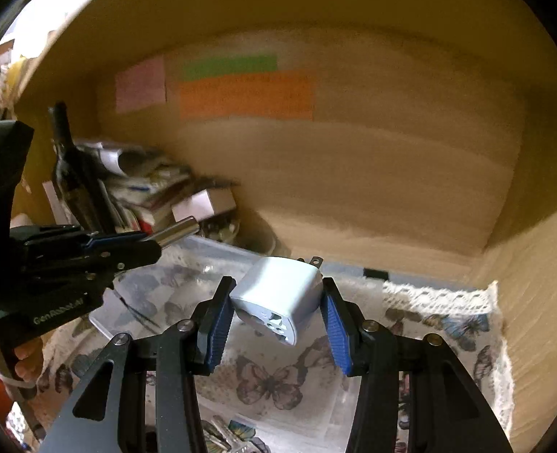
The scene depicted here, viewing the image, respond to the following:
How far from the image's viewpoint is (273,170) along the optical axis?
310mm

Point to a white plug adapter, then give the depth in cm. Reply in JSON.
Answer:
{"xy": [277, 297], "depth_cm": 9.4}

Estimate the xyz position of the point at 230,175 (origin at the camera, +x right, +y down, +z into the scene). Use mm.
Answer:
(-73, -80, 334)

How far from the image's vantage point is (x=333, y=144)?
0.869 feet

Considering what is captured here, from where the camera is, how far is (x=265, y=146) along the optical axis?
0.963ft

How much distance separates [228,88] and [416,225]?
0.33 m

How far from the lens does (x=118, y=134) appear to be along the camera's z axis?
351mm

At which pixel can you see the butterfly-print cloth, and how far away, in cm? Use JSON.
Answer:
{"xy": [271, 384], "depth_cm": 18.2}

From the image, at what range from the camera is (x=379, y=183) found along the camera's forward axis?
27.2 centimetres

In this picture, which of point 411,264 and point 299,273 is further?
point 411,264

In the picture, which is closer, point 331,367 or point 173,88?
point 331,367

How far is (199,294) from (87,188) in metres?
0.22

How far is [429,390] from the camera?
4.3cm

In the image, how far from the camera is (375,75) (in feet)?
0.65

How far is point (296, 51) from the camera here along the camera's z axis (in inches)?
8.22

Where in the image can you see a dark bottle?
[70, 163]

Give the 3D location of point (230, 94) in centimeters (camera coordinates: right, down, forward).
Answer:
(-6.4, -18.0, 26.2)

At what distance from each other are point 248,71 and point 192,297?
0.31 meters

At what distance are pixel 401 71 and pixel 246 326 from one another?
35.2 cm

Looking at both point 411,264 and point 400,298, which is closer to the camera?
point 400,298
